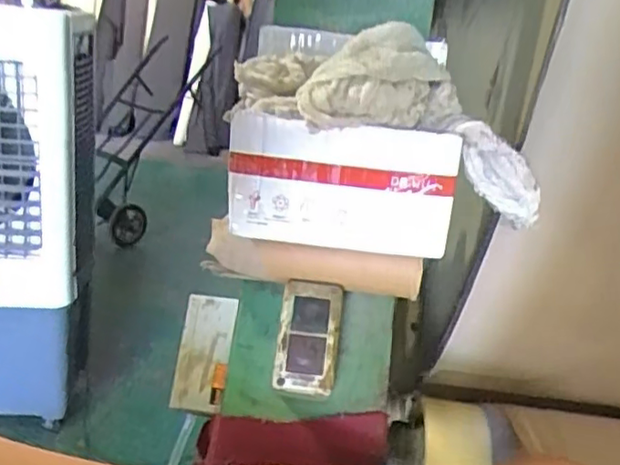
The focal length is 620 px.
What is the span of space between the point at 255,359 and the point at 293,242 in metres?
0.098

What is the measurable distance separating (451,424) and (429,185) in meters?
0.386

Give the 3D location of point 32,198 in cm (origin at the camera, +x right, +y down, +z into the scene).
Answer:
(-92.0, -11.3, 206.5)

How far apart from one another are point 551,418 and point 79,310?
6.765 feet

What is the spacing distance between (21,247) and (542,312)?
6.348 ft

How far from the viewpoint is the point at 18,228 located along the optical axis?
6.932ft

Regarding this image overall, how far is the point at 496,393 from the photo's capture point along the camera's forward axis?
754mm

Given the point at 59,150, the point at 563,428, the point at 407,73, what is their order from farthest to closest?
the point at 59,150, the point at 563,428, the point at 407,73

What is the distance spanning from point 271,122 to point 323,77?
4.4 cm

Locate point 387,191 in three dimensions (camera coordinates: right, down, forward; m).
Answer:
(0.050, -0.027, 0.406)

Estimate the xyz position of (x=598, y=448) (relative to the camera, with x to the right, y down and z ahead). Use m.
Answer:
(0.316, 0.236, 0.683)

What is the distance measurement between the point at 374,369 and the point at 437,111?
193mm

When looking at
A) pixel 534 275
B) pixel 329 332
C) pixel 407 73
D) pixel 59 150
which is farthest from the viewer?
pixel 59 150

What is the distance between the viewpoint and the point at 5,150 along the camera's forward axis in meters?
2.017

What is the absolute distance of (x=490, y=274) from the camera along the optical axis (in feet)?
2.014

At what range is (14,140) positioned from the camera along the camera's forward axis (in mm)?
2005

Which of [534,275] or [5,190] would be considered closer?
[534,275]

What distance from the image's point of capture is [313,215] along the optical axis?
0.417m

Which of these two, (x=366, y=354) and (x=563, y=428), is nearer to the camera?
(x=366, y=354)

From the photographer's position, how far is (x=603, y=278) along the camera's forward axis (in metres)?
0.603

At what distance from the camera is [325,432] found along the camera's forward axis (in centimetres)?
44.4

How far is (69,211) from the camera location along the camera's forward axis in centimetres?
213.7

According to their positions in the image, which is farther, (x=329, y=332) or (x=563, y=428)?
(x=563, y=428)
